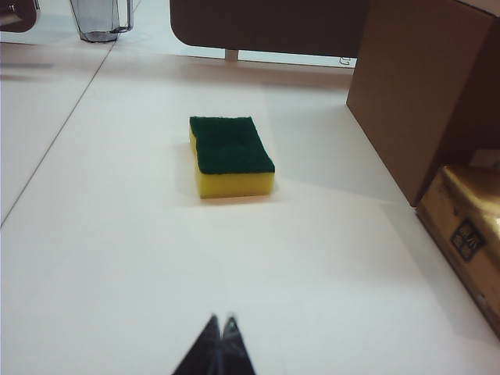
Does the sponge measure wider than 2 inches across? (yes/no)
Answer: Yes.
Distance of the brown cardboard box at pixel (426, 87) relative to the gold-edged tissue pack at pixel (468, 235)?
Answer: 5.5 inches.
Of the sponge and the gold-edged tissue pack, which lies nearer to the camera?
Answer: The gold-edged tissue pack.
